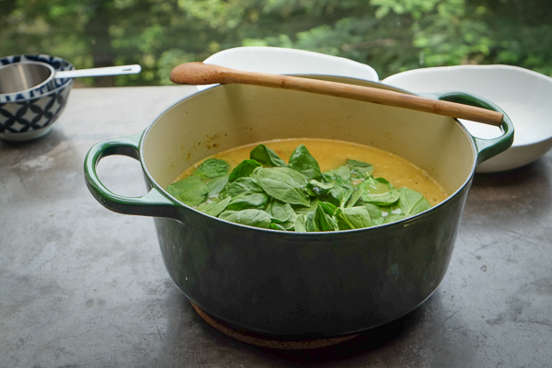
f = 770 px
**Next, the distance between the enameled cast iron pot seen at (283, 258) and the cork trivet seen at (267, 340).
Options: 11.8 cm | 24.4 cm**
11.8 cm

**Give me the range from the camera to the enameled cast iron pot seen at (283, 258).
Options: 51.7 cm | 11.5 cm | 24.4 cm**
51.7 cm

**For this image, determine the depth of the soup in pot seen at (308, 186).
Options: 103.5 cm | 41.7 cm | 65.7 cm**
65.7 cm

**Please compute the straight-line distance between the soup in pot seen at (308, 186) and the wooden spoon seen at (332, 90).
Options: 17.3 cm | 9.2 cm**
9.2 cm

